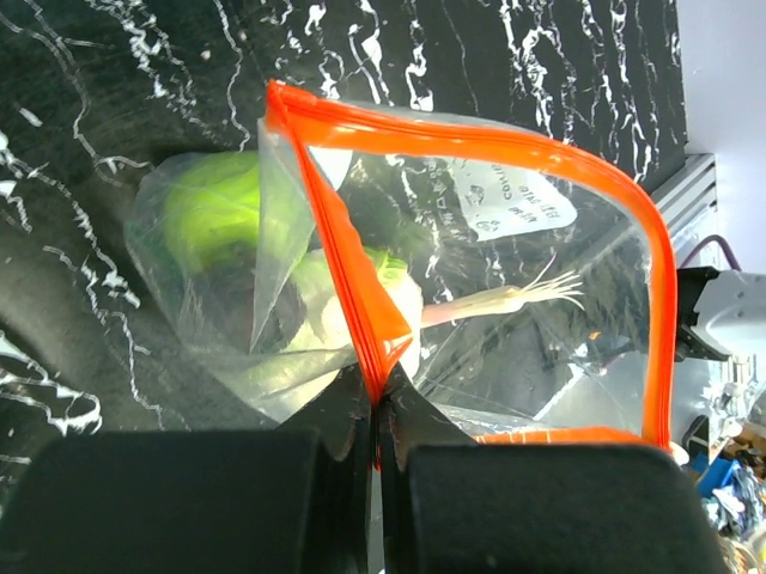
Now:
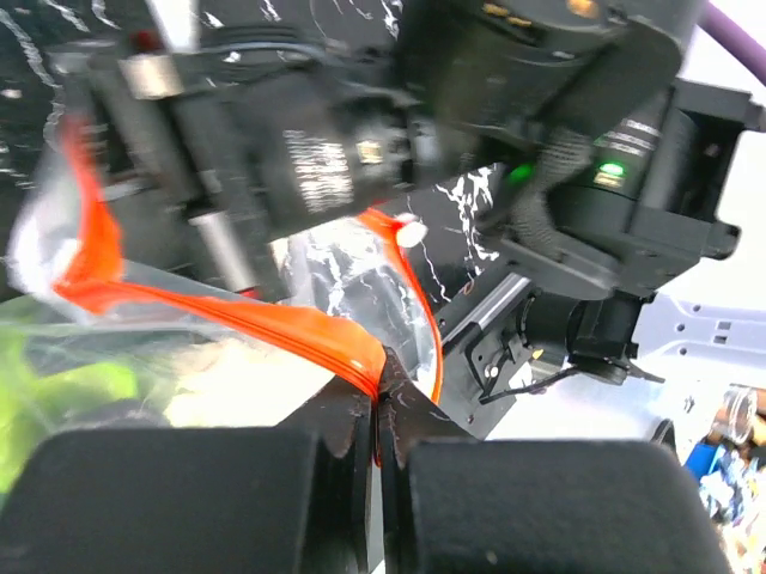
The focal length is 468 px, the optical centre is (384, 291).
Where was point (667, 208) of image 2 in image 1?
moved
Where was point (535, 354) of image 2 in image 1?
[592, 336]
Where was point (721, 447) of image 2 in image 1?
[735, 462]
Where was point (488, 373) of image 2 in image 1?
[553, 347]
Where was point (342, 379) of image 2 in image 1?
on the gripper
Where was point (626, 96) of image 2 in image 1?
out of view
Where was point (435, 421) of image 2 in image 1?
on the gripper
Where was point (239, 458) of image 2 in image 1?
on the gripper
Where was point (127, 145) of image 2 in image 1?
moved
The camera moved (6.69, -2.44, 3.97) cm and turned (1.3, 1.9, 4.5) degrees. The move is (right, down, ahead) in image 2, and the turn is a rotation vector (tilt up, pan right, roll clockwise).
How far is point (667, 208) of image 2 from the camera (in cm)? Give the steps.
Match in image 1: it moved, so can't triangulate
Depth by eye ≈ 15.6 cm
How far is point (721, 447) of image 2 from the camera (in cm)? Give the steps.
Match in image 1: (735, 462)
Lens distortion: small
Corrected for the turn = (735, 462) rotated by (-1.3, -1.9, -4.5) degrees = (726, 443)
Parallax in x = 726 − 721 = 5 px, too small to triangulate
Depth by eye ≈ 290.1 cm
